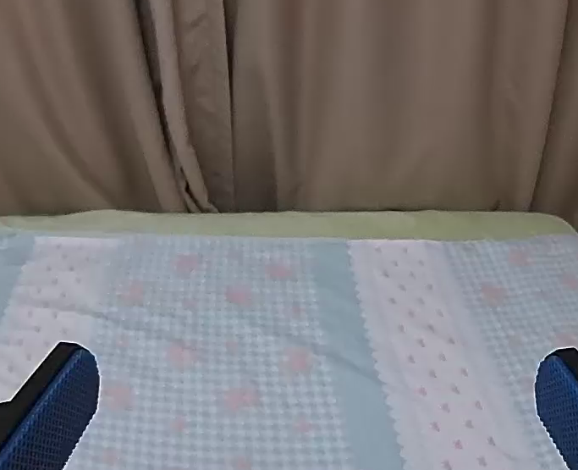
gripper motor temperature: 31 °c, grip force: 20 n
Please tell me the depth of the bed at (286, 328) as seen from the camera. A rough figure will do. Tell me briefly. 77 cm, roughly.
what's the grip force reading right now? 20 n
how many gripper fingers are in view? two
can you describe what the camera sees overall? a bed-like surface is covered with a pale blue, white and pink patterned sheet, with a light green edge showing at the back. brownish curtains hang behind it. a blue and black gripper finger pokes in at each lower corner, and nothing is lying on the sheet.
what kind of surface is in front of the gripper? a bed with a patterned sheet
